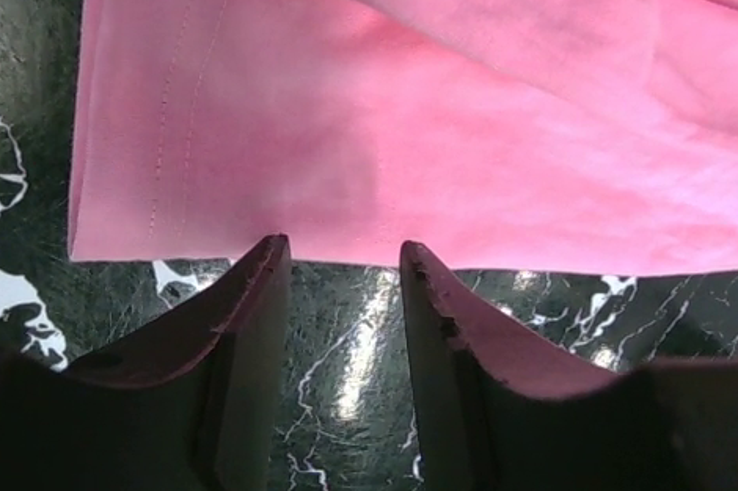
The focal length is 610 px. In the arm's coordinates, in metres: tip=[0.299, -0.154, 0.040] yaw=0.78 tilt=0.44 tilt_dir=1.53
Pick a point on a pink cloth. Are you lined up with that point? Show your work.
Pink cloth: at (501, 32)
Where the gripper would land: (322, 215)
Offset right in the picture ≈ 0.043 m
Offset up in the picture ≈ 0.049 m
Picture right, in the arm's axes = (cos(yaw), sin(yaw)) = (cos(0.78), sin(0.78)) = (0.711, 0.703)
Picture up, in the arm's axes = (-sin(yaw), cos(yaw)) = (-0.703, 0.711)
Move = offset right × picture right + offset up × picture up = 0.043 × (0.711, 0.703) + 0.049 × (-0.703, 0.711) = (-0.004, 0.065) m
Target = tip + move = (0.299, -0.154) + (-0.004, 0.065) = (0.295, -0.089) m
Length of the move = √((-0.004)² + 0.065²) = 0.065 m
Lined up (within 0.02 m)? 0.065 ≥ 0.02, so no
